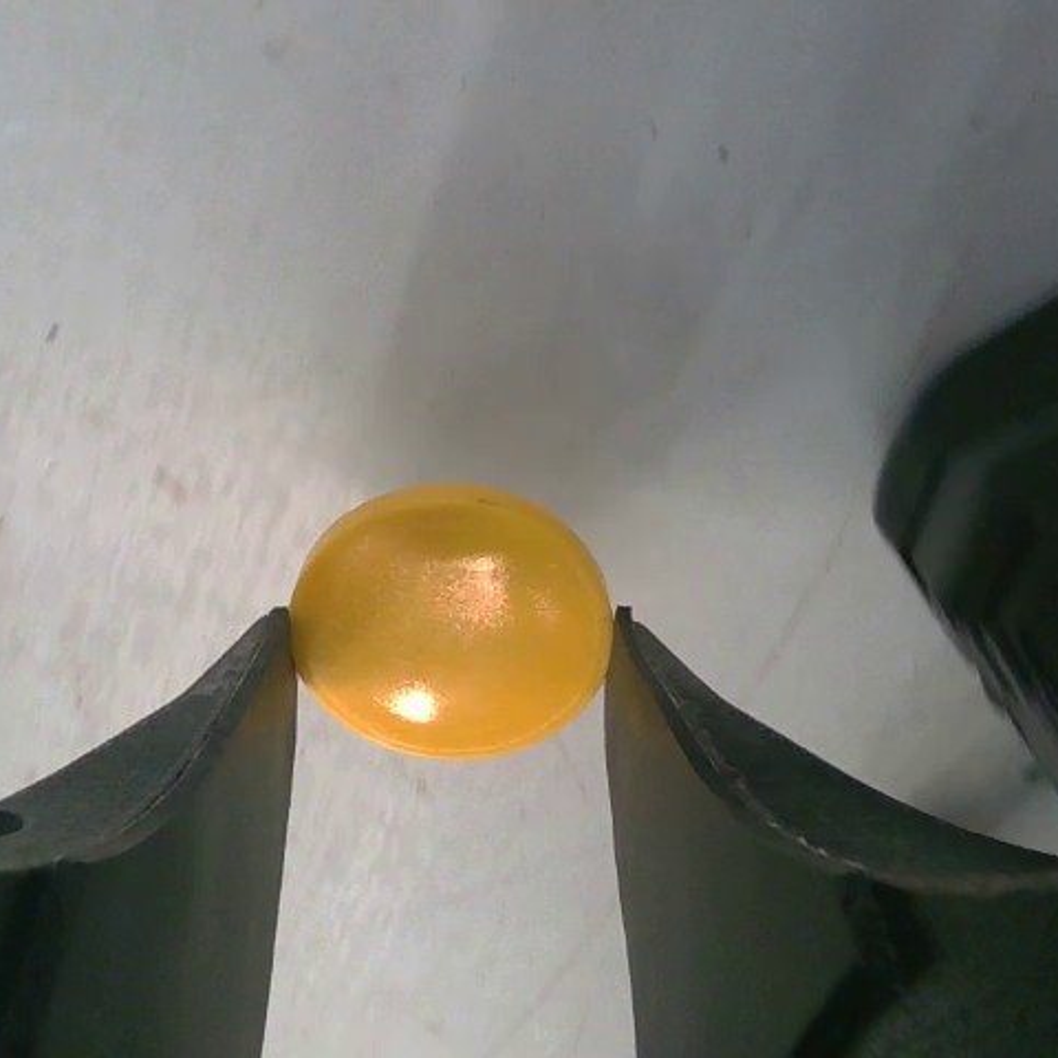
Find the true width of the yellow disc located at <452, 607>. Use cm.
4.8 centimetres
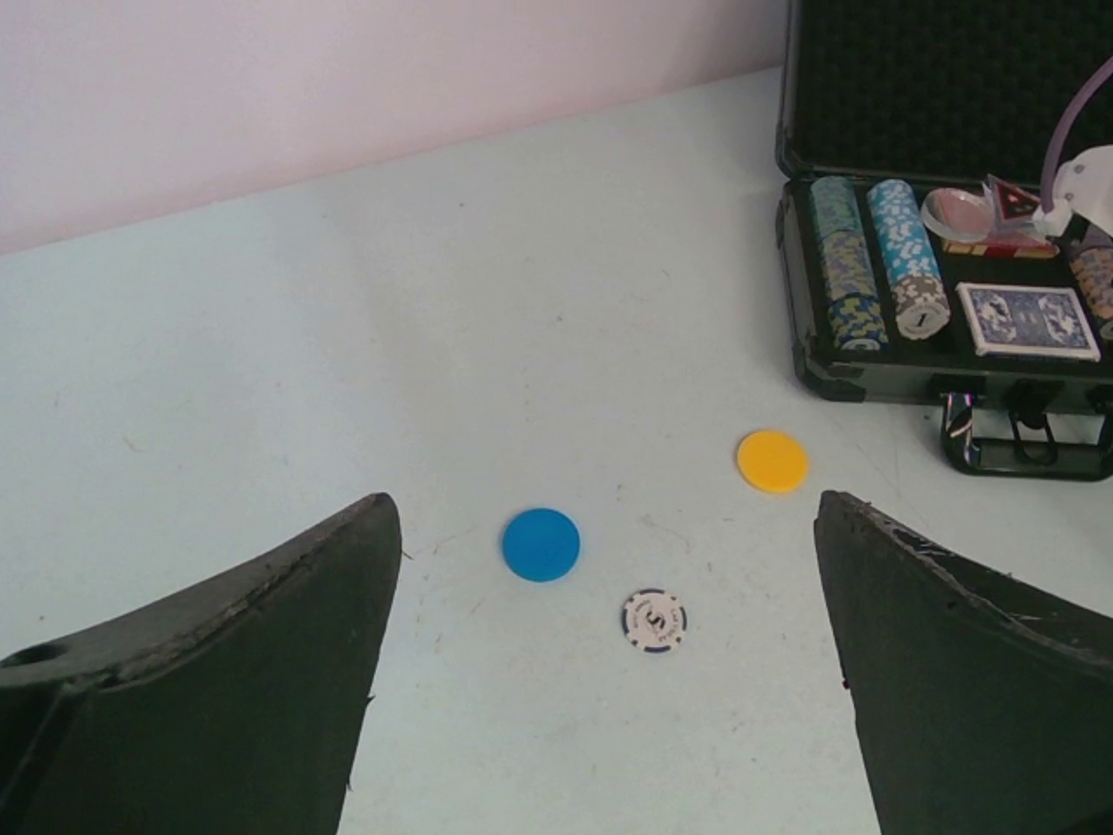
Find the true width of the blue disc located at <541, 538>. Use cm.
4.9 centimetres
